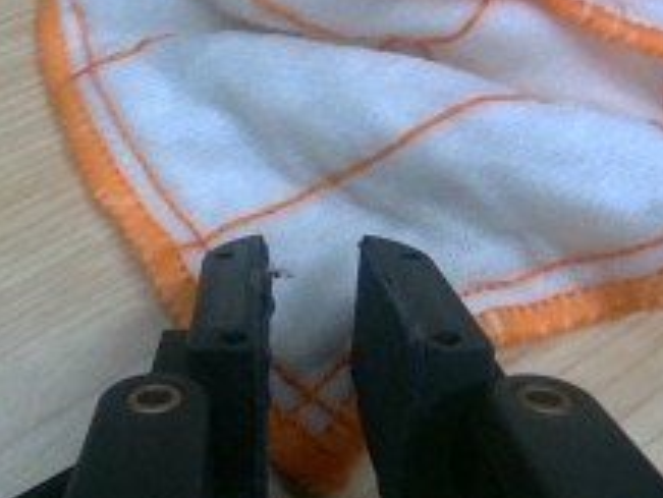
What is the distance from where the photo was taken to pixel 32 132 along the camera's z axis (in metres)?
0.131

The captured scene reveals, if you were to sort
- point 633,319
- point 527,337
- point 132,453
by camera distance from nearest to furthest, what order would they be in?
point 132,453, point 527,337, point 633,319

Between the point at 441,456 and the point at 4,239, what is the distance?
88 millimetres

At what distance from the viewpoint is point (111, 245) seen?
11.6 cm

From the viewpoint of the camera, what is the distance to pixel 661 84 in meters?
0.118

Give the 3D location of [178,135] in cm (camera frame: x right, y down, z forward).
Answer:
(-2.7, -2.0, 11.6)

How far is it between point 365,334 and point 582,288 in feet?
0.112

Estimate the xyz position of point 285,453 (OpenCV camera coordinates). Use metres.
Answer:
(-0.006, 0.028, 0.089)

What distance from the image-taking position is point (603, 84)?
115 millimetres

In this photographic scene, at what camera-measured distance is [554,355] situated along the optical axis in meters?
0.102

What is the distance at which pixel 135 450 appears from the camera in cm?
6.1

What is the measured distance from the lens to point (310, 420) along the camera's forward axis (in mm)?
91

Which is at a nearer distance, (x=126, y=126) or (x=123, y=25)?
(x=126, y=126)

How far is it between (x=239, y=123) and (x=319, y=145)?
17 mm

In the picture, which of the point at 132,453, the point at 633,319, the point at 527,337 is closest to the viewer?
the point at 132,453

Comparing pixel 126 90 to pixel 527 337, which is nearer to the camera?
pixel 527 337

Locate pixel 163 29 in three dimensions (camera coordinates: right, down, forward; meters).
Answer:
(-0.036, -0.046, 0.138)

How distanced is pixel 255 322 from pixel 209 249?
0.091ft

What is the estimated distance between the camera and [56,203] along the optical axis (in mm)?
123

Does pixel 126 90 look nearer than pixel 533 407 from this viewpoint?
No

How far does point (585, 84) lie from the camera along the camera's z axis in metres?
0.114

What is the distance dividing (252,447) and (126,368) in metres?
0.041

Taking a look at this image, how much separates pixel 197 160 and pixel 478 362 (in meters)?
0.061
